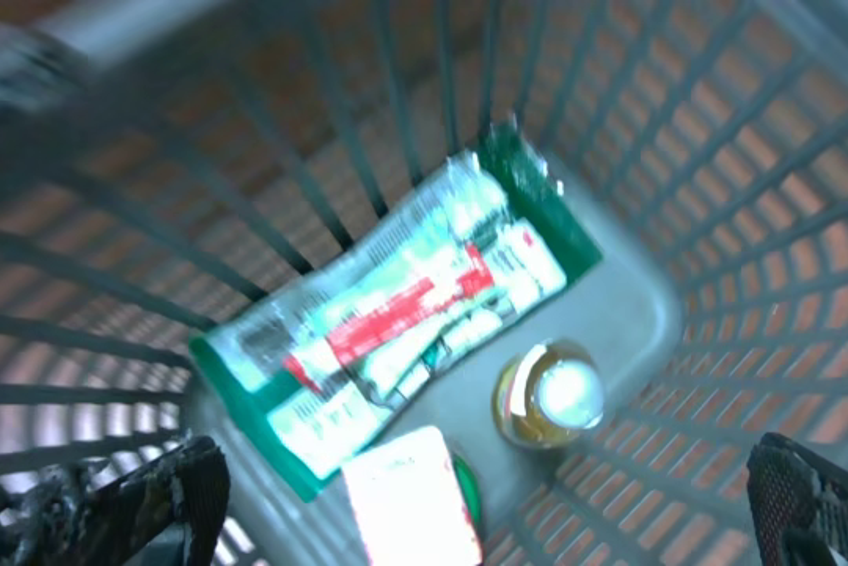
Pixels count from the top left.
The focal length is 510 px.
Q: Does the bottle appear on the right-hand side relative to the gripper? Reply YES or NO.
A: YES
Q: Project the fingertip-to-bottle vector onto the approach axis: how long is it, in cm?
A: 11.6 cm
